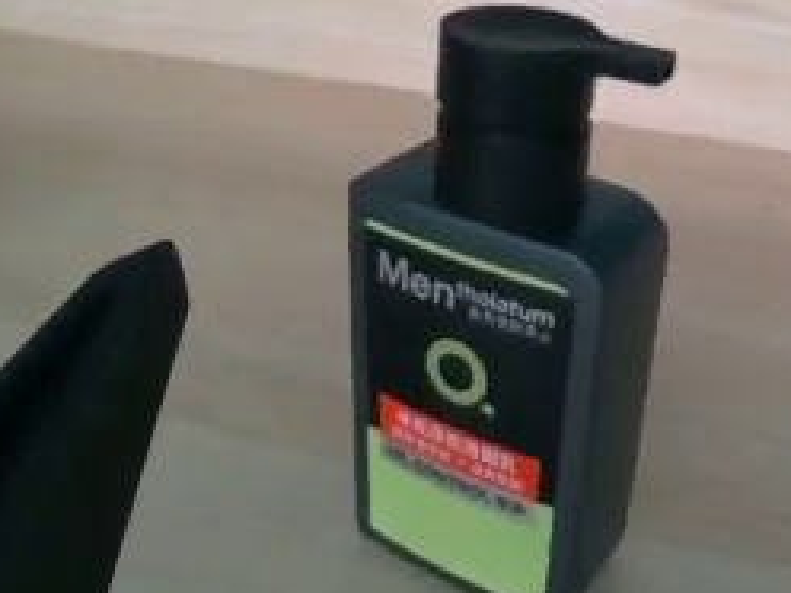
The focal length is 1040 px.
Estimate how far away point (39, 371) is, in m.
0.10
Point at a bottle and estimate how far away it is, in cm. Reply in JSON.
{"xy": [508, 253], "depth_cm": 22.0}
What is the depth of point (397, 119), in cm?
52.6
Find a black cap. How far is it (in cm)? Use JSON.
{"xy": [531, 55], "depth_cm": 20.5}
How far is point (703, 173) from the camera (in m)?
0.49
